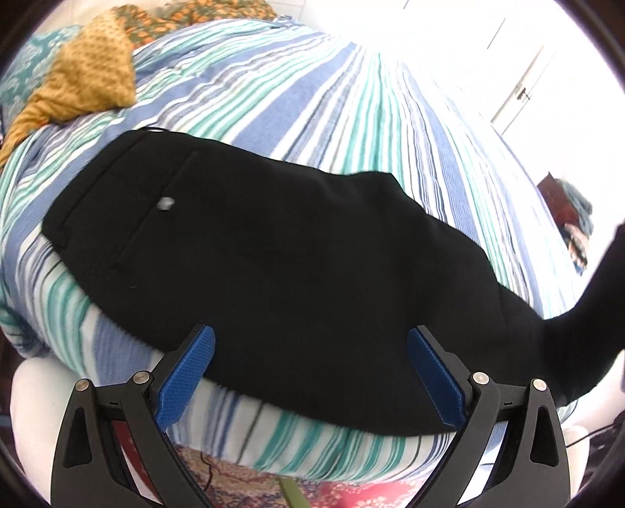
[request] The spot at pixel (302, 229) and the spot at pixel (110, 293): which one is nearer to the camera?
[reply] the spot at pixel (110, 293)
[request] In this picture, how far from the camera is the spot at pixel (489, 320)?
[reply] 0.200 m
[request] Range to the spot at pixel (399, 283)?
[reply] 0.190 m
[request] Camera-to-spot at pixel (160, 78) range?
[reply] 0.300 m
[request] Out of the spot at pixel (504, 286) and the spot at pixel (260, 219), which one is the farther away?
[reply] the spot at pixel (504, 286)
